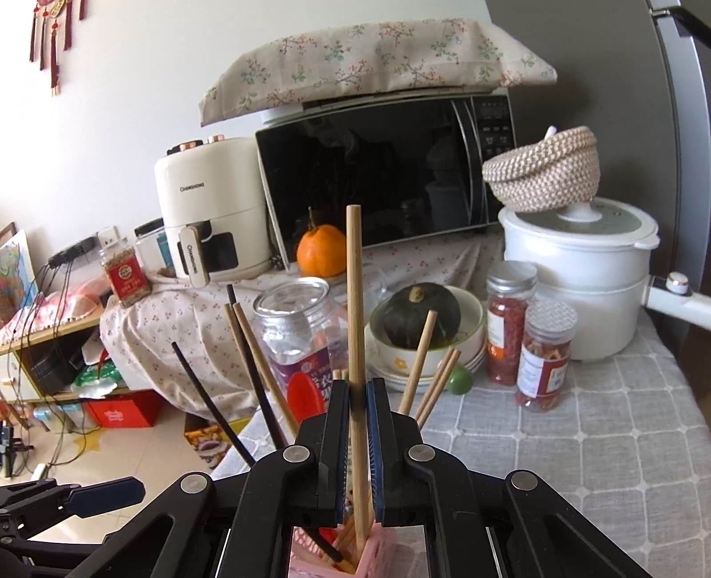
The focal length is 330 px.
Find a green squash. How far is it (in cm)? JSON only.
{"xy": [405, 311], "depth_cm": 39.7}
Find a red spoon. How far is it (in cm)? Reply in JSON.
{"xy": [305, 398], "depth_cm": 21.0}
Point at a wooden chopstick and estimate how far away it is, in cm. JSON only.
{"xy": [354, 227], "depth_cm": 13.9}
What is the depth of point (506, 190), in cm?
38.4
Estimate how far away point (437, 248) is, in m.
0.627
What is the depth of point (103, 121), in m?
0.655
